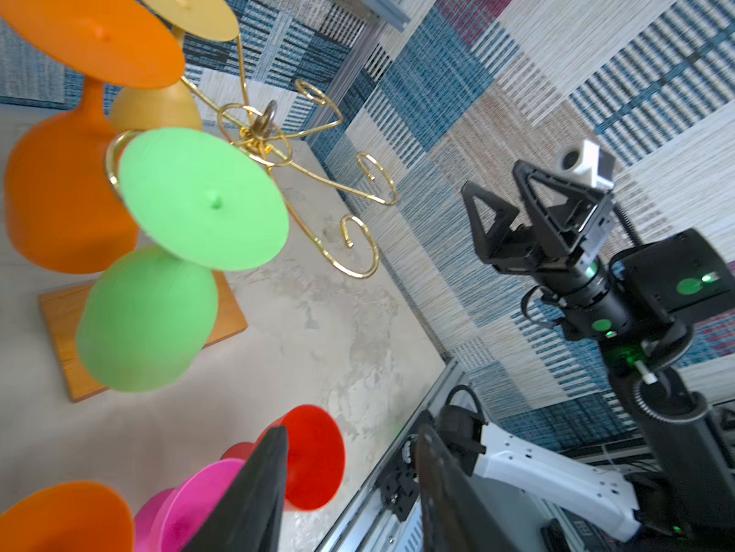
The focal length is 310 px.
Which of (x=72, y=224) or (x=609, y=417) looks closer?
(x=72, y=224)

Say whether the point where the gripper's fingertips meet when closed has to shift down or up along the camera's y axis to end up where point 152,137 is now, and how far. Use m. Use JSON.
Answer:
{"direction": "up", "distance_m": 0.107}

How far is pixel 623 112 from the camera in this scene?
54.7cm

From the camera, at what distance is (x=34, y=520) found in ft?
0.592

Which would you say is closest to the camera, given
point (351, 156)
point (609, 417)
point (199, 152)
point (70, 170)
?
point (199, 152)

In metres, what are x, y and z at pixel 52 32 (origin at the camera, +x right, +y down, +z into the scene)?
(-0.139, -0.101, 0.125)

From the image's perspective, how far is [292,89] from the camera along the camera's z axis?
762mm

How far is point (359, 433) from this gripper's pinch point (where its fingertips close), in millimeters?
490

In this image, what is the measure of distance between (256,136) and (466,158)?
0.594m

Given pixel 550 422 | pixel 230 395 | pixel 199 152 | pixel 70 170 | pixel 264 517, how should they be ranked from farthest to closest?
pixel 550 422
pixel 230 395
pixel 70 170
pixel 199 152
pixel 264 517

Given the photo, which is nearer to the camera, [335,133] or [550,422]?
[550,422]

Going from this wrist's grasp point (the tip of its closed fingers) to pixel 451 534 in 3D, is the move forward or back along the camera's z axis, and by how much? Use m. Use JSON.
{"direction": "back", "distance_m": 0.022}

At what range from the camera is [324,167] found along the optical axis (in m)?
0.942

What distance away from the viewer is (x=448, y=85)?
0.687 m

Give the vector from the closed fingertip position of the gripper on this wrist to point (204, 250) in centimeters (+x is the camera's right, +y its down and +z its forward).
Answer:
(-6.3, -5.8, 3.2)

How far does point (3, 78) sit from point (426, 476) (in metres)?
0.704

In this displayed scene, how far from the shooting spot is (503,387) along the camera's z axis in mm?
795

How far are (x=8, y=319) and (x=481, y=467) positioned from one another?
2.029 ft

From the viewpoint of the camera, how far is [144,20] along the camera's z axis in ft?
0.535

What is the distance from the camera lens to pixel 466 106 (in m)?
0.677

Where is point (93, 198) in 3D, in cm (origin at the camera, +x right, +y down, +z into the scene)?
(-17.9, -4.7, 19.0)

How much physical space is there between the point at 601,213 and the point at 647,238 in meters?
0.420

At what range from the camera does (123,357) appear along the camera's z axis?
7.30 inches

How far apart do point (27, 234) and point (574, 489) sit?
0.632m

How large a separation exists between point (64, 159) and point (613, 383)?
1.620 feet

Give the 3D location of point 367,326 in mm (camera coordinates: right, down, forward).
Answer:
(-3, 102, 681)

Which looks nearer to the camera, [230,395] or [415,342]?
[230,395]
